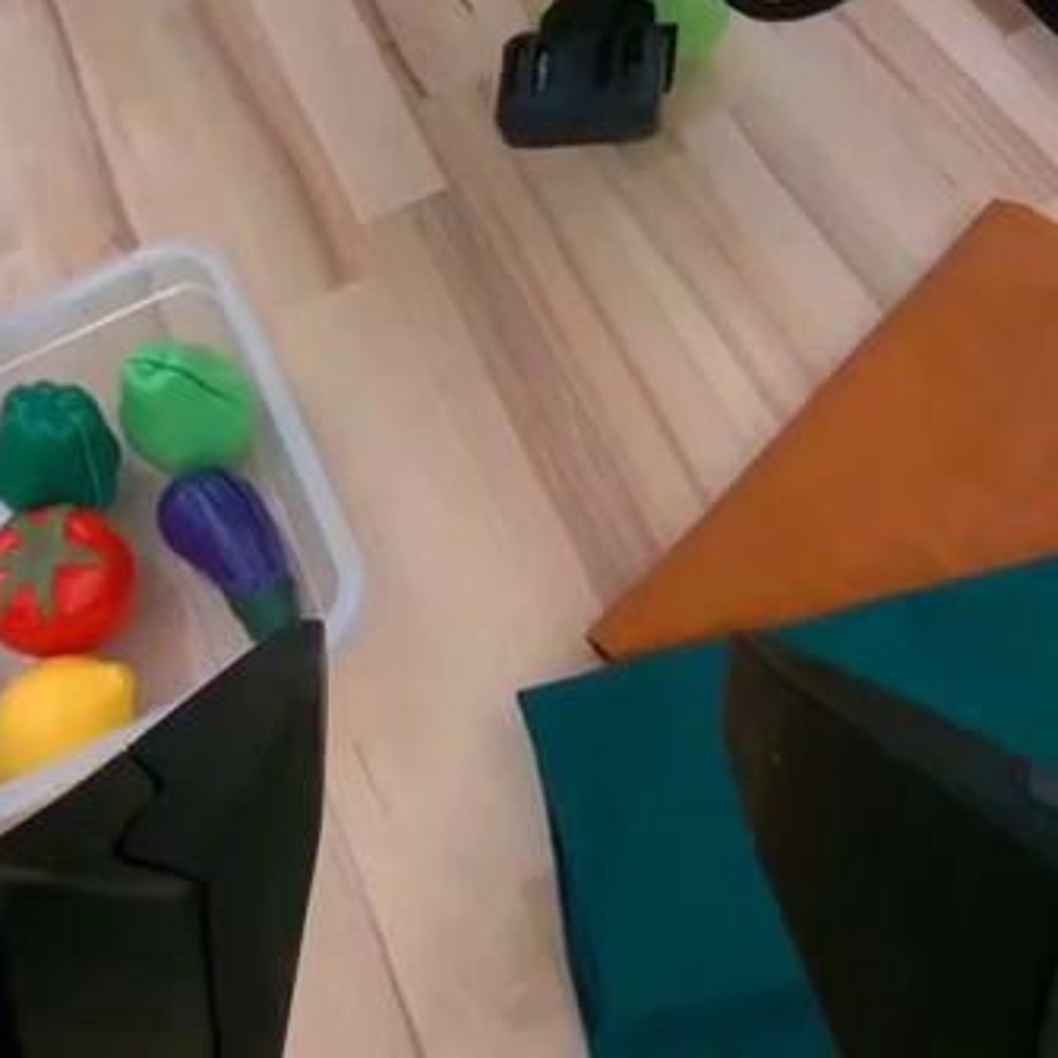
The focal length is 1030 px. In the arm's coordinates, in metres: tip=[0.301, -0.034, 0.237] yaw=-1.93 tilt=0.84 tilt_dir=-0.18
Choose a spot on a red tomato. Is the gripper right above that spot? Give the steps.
Red tomato: pixel (58, 573)
Spot straight below the gripper: (595, 894)
Error right in the image ≈ -0.170 m
Error up in the image ≈ 0.099 m
Image right, in the arm's axes = (cos(yaw), sin(yaw)) = (cos(-1.93), sin(-1.93)) = (-0.352, -0.936)
Image up, in the arm's axes = (-sin(yaw), cos(yaw)) = (0.936, -0.352)
Move = error right * image right + error up * image up = -0.170 * (-0.352, -0.936) + 0.099 * (0.936, -0.352) = (0.153, 0.124) m
New position = tip + move = (0.301, -0.034) + (0.153, 0.124) = (0.454, 0.090) m
Length of the move = sqrt(0.153^2 + 0.124^2) = 0.197 m
Lined up (within 0.02 m)? 0.197 >= 0.02, so no
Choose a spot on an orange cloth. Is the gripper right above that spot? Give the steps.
Orange cloth: pixel (1040, 421)
Spot straight below the gripper: (595, 894)
Error right in the image ≈ 0.161 m
Error up in the image ≈ 0.150 m
Image right, in the arm's axes = (cos(yaw), sin(yaw)) = (cos(-1.93), sin(-1.93)) = (-0.352, -0.936)
Image up, in the arm's axes = (-sin(yaw), cos(yaw)) = (0.936, -0.352)
Move = error right * image right + error up * image up = 0.161 * (-0.352, -0.936) + 0.150 * (0.936, -0.352) = (0.084, -0.203) m
New position = tip + move = (0.301, -0.034) + (0.084, -0.203) = (0.385, -0.237) m
Length of the move = sqrt(0.084^2 + (-0.203)^2) = 0.220 m
Lined up (within 0.02 m)? 0.220 >= 0.02, so no
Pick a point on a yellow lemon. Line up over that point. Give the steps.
Yellow lemon: pixel (64, 705)
Spot straight below the gripper: (595, 894)
Error right in the image ≈ -0.165 m
Error up in the image ≈ 0.056 m
Image right, in the arm's axes = (cos(yaw), sin(yaw)) = (cos(-1.93), sin(-1.93)) = (-0.352, -0.936)
Image up, in the arm's axes = (-sin(yaw), cos(yaw)) = (0.936, -0.352)
Move = error right * image right + error up * image up = -0.165 * (-0.352, -0.936) + 0.056 * (0.936, -0.352) = (0.110, 0.135) m
New position = tip + move = (0.301, -0.034) + (0.110, 0.135) = (0.411, 0.101) m
Length of the move = sqrt(0.110^2 + 0.135^2) = 0.174 m
Lined up already (within 0.02 m)? 0.174 >= 0.02, so no
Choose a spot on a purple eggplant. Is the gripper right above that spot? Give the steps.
Purple eggplant: pixel (219, 525)
Spot straight below the gripper: (595, 894)
Error right in the image ≈ -0.121 m
Error up in the image ≈ 0.119 m
Image right, in the arm's axes = (cos(yaw), sin(yaw)) = (cos(-1.93), sin(-1.93)) = (-0.352, -0.936)
Image up, in the arm's axes = (-sin(yaw), cos(yaw)) = (0.936, -0.352)
Move = error right * image right + error up * image up = -0.121 * (-0.352, -0.936) + 0.119 * (0.936, -0.352) = (0.154, 0.071) m
New position = tip + move = (0.301, -0.034) + (0.154, 0.071) = (0.455, 0.037) m
Length of the move = sqrt(0.154^2 + 0.071^2) = 0.170 m
Lined up (within 0.02 m)? 0.170 >= 0.02, so no
